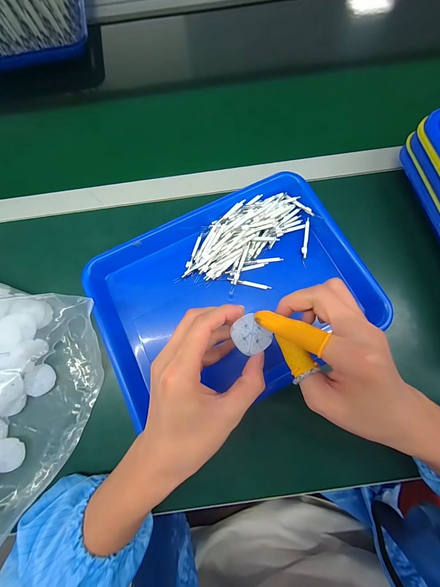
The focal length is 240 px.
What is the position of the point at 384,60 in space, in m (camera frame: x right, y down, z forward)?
(0.786, -1.107, 1.102)

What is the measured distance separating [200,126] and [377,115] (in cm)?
68.3

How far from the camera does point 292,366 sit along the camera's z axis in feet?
0.662

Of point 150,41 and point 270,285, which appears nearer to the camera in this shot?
point 270,285

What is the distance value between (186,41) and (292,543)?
8.155 feet

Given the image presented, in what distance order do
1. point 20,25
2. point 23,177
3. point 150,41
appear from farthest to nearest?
1. point 150,41
2. point 23,177
3. point 20,25

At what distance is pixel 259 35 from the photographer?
1.856 m

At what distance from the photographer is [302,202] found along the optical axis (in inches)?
12.98

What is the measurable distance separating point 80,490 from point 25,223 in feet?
1.185

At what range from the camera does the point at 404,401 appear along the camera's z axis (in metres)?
0.181

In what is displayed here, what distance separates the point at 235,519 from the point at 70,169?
0.867 meters

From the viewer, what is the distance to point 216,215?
33.4cm

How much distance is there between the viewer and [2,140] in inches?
20.14

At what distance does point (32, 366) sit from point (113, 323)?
113mm

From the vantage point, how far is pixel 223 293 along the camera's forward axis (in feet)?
1.031

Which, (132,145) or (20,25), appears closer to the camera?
(20,25)

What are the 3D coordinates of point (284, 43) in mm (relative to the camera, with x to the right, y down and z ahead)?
(546, -2123, 1961)

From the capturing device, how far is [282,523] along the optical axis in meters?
0.345

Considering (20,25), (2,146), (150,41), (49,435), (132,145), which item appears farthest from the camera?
(150,41)

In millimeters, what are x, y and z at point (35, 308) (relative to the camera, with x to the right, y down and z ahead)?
(-228, 18, 294)

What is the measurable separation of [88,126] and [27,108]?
0.158 metres

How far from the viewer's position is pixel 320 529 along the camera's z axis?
35.0 centimetres
